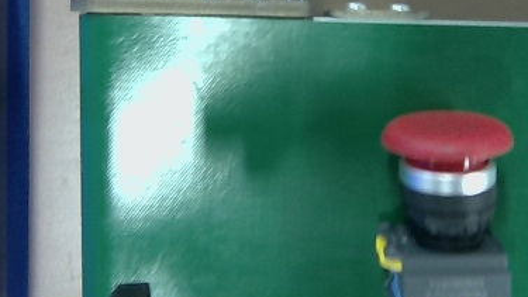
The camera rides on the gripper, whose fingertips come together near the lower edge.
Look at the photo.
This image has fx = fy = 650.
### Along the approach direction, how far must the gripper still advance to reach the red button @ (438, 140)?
approx. 5.7 cm

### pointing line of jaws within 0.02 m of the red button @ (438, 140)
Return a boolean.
false

